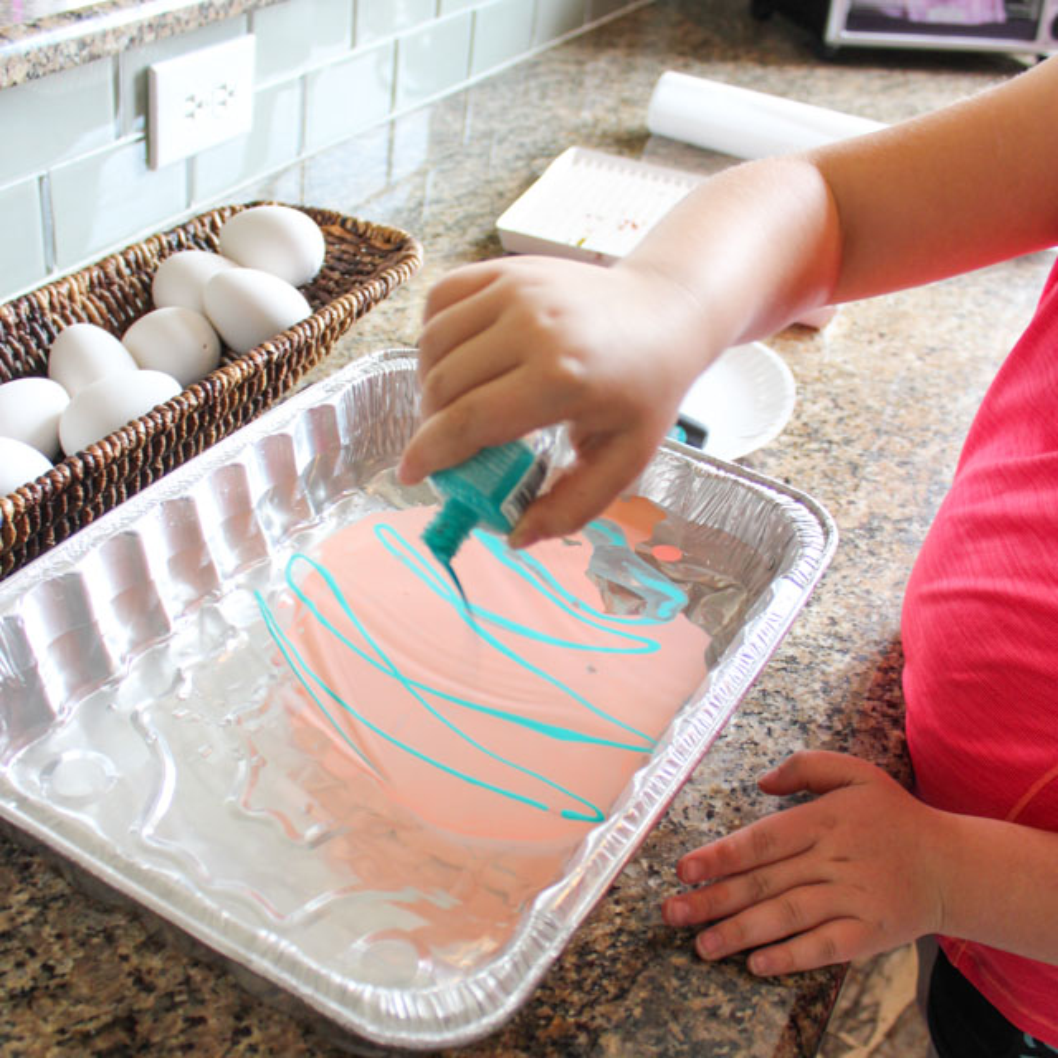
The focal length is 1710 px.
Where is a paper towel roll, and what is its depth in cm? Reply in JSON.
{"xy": [743, 118], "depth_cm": 140.3}
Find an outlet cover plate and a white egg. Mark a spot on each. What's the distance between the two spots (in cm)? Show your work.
Outlet cover plate: at (200, 100), depth ≈ 111.5 cm
White egg: at (113, 405), depth ≈ 86.1 cm
Difference across the image ≈ 21.8 cm
Depth difference = 111.5 - 86.1 = 25.4 cm
Straight-line distance = sqrt(difference across the image^2 + depth difference^2) = sqrt(21.8^2 + 25.4^2) = 33.5 cm
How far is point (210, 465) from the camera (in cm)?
86.1
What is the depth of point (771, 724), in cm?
83.6
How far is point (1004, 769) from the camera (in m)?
0.816
